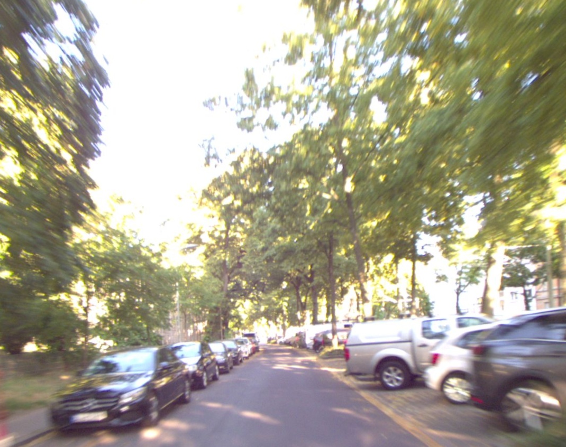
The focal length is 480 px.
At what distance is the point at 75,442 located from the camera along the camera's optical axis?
7.66 metres

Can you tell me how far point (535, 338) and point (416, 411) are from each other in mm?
3674

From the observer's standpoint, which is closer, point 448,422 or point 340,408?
point 448,422

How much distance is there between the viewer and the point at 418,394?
10996 millimetres

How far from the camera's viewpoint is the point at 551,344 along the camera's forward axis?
593 cm

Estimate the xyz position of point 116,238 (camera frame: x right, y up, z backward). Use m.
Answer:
(-5.50, -0.57, -16.21)

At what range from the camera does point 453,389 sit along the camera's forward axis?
8.51 m

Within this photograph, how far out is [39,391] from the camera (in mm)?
12745

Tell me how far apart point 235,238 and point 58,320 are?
90.6 ft

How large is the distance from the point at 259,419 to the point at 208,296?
23933 mm

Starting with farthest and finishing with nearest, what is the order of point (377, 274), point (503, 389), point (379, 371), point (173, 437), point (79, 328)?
point (377, 274) → point (79, 328) → point (379, 371) → point (173, 437) → point (503, 389)

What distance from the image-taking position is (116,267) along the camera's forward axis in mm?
15303

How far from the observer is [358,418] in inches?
335

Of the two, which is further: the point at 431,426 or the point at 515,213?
the point at 515,213

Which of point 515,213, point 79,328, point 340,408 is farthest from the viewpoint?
point 79,328

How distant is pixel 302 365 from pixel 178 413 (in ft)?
43.9

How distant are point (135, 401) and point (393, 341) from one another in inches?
258

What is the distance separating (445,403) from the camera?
9.29 metres

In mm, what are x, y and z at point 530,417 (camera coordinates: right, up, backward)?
(3113, -2410, -5687)

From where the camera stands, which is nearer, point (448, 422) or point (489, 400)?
point (489, 400)

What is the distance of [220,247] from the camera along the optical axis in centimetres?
4331

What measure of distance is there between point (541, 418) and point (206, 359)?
10578 mm

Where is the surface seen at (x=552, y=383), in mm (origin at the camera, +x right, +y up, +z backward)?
(3315, -1953, -5665)
